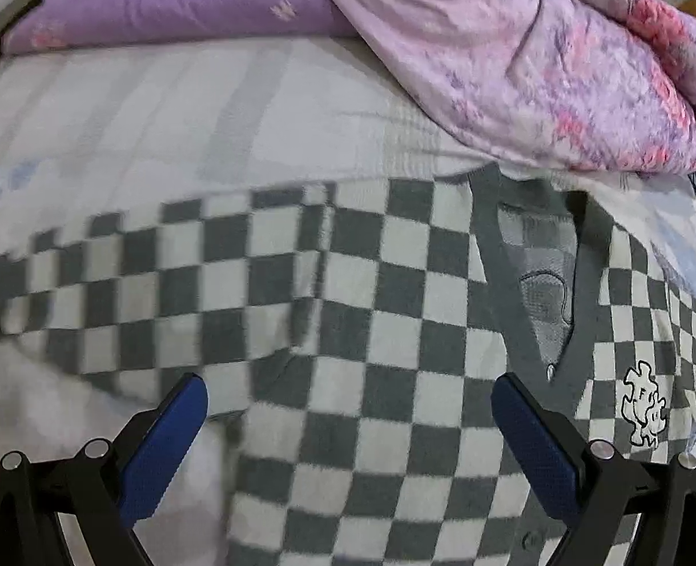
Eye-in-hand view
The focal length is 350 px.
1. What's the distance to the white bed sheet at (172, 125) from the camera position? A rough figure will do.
36 centimetres.
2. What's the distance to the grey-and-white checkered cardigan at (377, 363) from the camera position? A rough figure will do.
30 centimetres.
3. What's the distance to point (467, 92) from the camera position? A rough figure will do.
39 centimetres.
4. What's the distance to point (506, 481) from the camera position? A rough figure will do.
27 centimetres.
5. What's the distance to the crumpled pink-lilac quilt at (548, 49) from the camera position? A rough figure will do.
36 centimetres.
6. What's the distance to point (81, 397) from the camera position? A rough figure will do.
26 centimetres.
